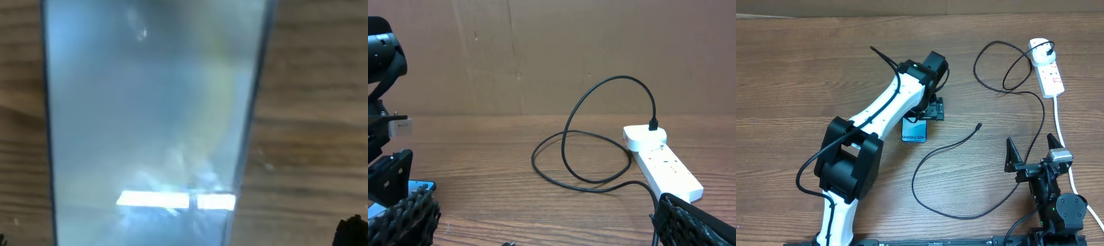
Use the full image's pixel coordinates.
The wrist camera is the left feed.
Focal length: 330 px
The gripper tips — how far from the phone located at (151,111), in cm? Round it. 4
